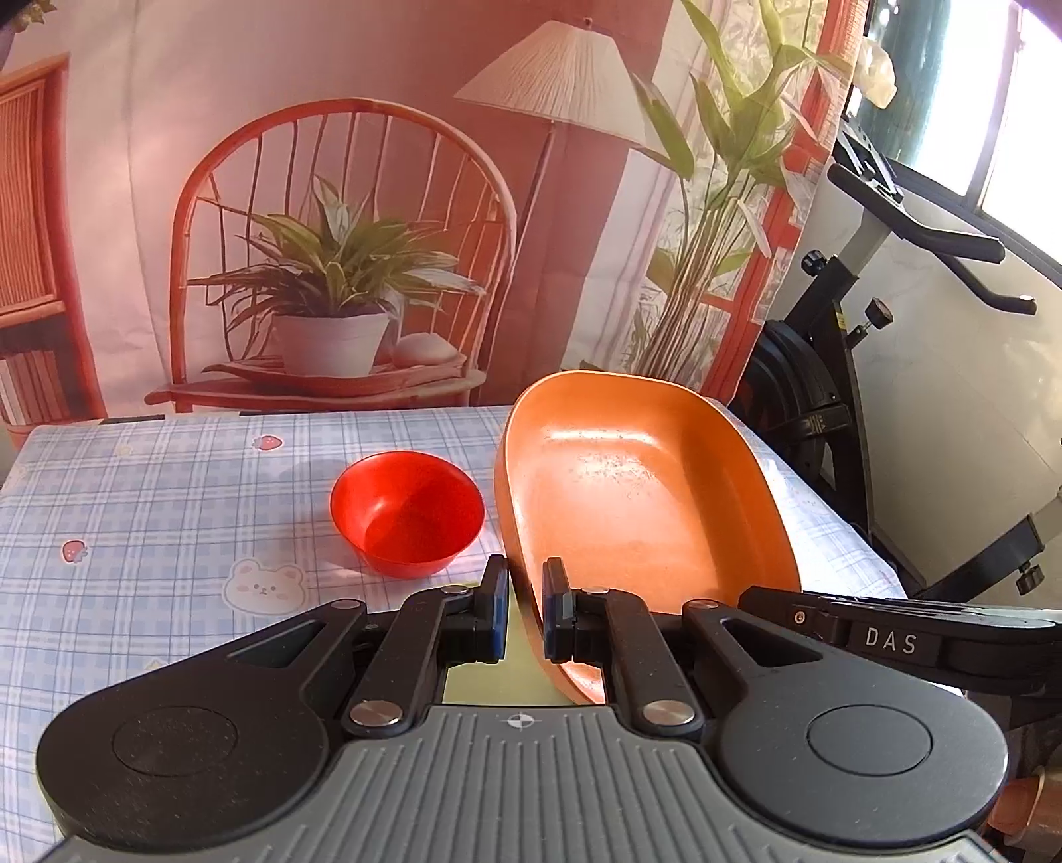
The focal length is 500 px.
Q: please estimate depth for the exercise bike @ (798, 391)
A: 85.0 cm or so.
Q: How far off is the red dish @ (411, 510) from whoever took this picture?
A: Maybe 41.8 cm.
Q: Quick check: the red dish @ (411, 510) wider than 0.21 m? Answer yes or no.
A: no
